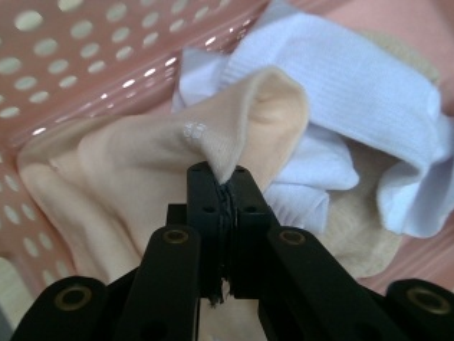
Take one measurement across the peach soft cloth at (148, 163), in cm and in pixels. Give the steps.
Actual span ≈ 12.3 cm
Endpoints: (51, 222), (289, 79)
Span in the image = √((289 - 51)² + (222 - 79)²) = 278 px
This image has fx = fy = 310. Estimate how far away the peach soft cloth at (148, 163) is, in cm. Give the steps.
Distance = focal length × actual span / span in the image = 310 × 12.3 / 278 = 13.7 cm
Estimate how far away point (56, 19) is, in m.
0.108
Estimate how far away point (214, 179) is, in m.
0.104
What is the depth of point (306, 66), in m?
0.153
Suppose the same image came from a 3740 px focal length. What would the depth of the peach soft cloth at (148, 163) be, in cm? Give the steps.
Distance = focal length × actual span / span in the image = 3740 × 12.3 / 278 = 165.5 cm
